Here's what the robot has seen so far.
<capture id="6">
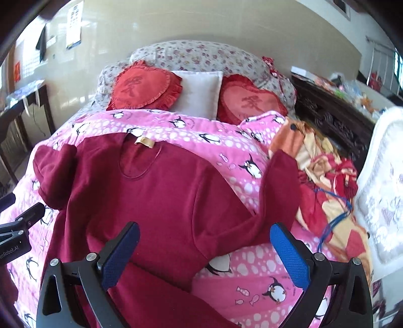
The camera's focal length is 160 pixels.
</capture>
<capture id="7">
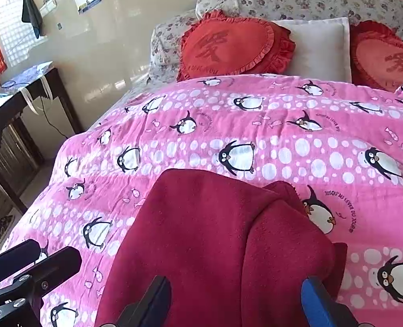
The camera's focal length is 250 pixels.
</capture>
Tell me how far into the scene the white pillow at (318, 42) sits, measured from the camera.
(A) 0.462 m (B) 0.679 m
B
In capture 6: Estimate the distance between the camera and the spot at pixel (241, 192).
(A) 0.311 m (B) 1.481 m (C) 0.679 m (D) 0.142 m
A
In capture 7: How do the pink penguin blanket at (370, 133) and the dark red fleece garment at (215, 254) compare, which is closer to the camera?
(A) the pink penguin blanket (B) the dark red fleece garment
B
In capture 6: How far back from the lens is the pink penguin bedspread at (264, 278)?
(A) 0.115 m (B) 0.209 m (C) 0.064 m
B
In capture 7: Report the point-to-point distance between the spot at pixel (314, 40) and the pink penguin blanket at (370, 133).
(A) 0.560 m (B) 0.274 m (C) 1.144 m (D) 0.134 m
A
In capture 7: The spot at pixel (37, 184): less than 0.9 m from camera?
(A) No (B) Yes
A
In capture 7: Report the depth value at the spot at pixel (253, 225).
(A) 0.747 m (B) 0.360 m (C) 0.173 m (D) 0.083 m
C
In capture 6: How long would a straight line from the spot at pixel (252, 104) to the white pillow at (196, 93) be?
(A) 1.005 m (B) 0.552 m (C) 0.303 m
C
